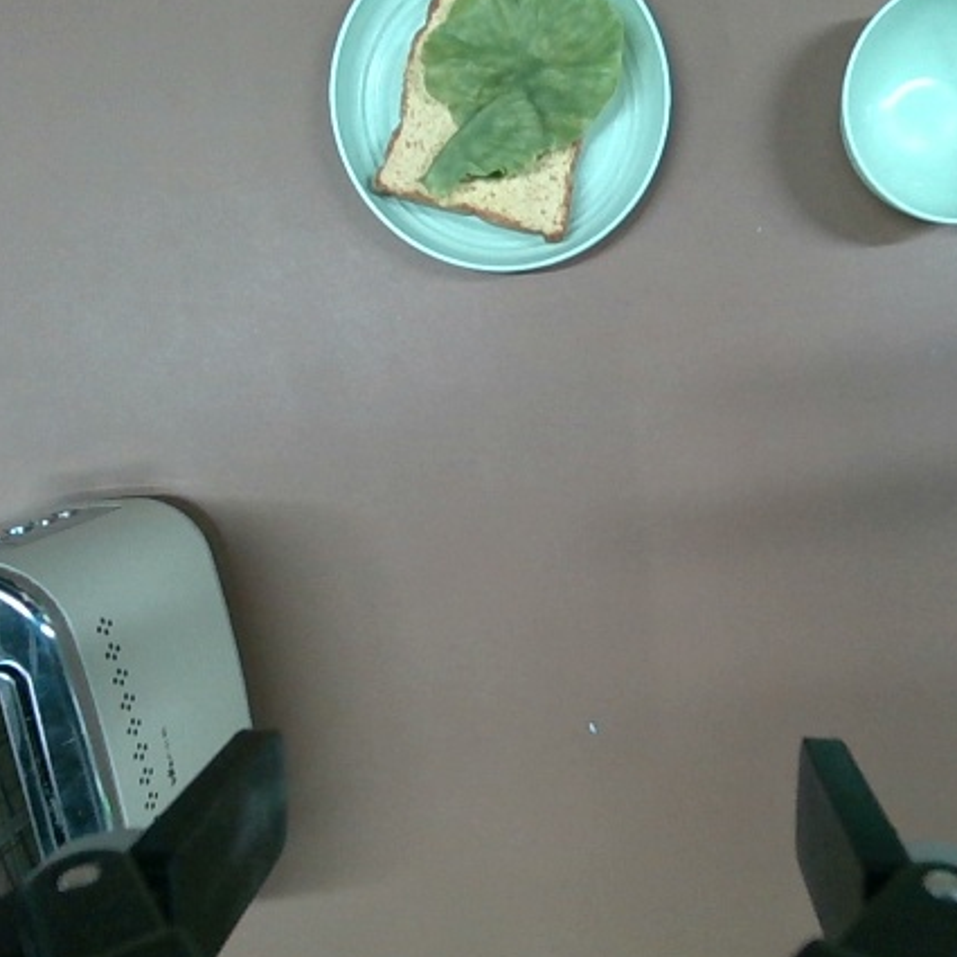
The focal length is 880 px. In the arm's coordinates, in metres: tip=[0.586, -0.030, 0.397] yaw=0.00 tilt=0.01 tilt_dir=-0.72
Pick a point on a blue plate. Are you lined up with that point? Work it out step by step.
Blue plate: pixel (627, 136)
Going straight down, the gripper lands at: (575, 492)
Offset right in the image ≈ 0.037 m
Offset up in the image ≈ 0.219 m
Image right, in the arm's axes = (cos(yaw), sin(yaw)) = (cos(0.00), sin(0.00)) = (1.000, 0.000)
Image up, in the arm's axes = (-sin(yaw), cos(yaw)) = (0.000, 1.000)
Move = offset right * image right + offset up * image up = 0.037 * (1.000, 0.000) + 0.219 * (0.000, 1.000) = (0.037, 0.219) m
Goal = tip + move = (0.586, -0.030) + (0.037, 0.219) = (0.623, 0.189) m
Distance to move = sqrt(0.037^2 + 0.219^2) = 0.222 m
Lined up (within 0.02 m)? 0.222 >= 0.02, so no
